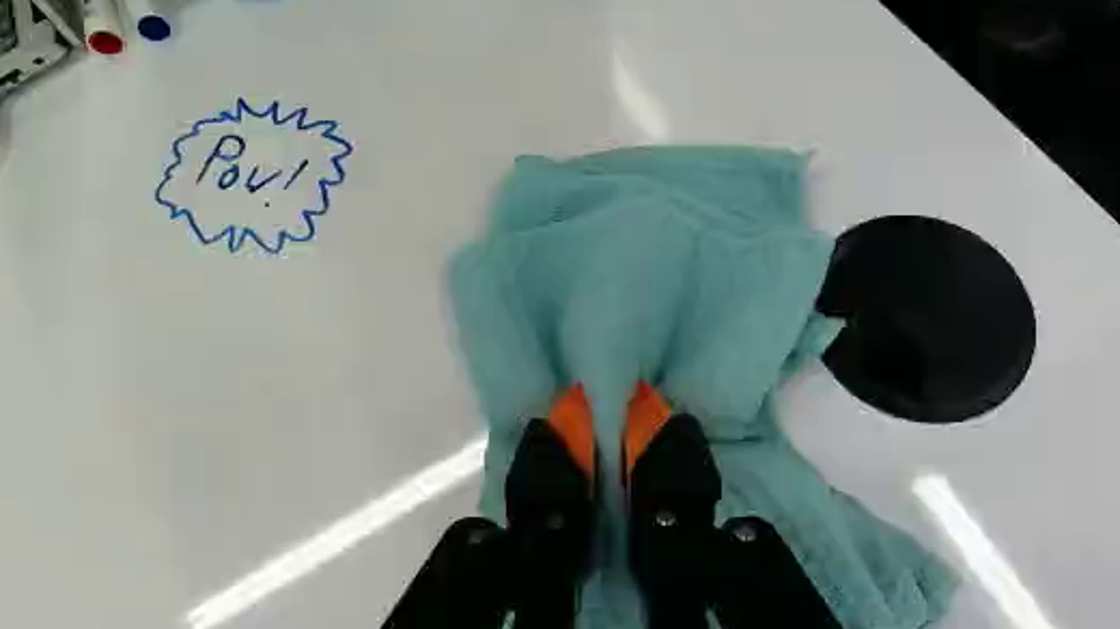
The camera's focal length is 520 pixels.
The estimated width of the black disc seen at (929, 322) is 77 mm.
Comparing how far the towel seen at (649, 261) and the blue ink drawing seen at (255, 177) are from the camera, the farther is the blue ink drawing.
